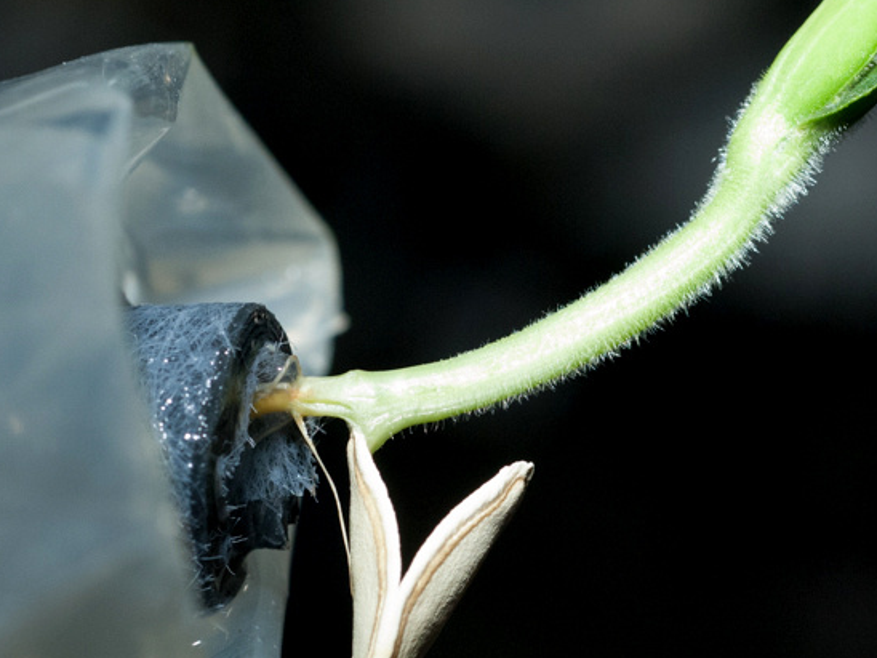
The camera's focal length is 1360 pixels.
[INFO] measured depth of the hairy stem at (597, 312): 7.0 cm
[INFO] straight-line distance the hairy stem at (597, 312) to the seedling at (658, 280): 0.4 cm
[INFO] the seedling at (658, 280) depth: 7.1 cm
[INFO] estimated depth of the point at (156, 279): 9.2 cm
